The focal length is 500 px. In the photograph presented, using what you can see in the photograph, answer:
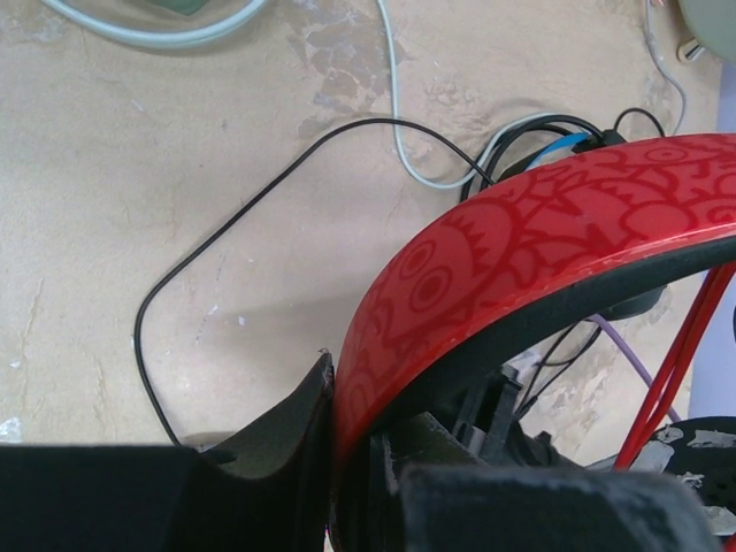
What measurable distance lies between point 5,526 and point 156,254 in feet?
1.05

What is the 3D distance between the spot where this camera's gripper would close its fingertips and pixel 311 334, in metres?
0.25

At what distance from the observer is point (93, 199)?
31.0 cm

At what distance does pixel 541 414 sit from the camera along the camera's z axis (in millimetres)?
536

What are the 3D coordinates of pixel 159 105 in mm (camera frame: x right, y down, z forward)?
(-133, -109, 320)

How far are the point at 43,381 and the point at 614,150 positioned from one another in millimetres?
342

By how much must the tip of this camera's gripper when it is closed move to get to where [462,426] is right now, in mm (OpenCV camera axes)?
(56, 60, 133)

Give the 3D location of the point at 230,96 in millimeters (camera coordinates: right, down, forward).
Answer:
(-93, -122, 340)

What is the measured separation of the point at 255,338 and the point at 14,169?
0.18m

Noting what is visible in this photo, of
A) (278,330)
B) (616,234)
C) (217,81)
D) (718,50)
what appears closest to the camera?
(616,234)

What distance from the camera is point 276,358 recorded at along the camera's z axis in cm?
38.0

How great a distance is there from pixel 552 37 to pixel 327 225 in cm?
29.8

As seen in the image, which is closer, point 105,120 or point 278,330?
point 105,120

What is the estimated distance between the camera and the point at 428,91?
1.356 feet

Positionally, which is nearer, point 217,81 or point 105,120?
point 105,120

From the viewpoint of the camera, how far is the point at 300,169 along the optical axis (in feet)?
1.21

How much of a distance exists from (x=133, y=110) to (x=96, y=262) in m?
0.10

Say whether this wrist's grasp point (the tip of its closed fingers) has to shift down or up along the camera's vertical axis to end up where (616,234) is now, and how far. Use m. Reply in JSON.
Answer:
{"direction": "up", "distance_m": 0.033}

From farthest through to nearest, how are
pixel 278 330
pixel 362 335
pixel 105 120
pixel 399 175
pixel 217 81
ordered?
1. pixel 399 175
2. pixel 278 330
3. pixel 217 81
4. pixel 105 120
5. pixel 362 335

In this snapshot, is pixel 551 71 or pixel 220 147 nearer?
pixel 220 147

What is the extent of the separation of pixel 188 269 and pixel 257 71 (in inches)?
5.69

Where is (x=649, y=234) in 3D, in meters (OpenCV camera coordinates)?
(0.041, -0.006, 0.070)

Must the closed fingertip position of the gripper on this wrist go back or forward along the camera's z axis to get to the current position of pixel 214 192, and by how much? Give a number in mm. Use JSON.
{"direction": "forward", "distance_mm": 195}

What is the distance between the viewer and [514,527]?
0.03 meters

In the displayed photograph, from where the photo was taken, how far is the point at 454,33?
0.42 meters

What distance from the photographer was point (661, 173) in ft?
0.26

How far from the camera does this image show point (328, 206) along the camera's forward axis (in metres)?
0.38
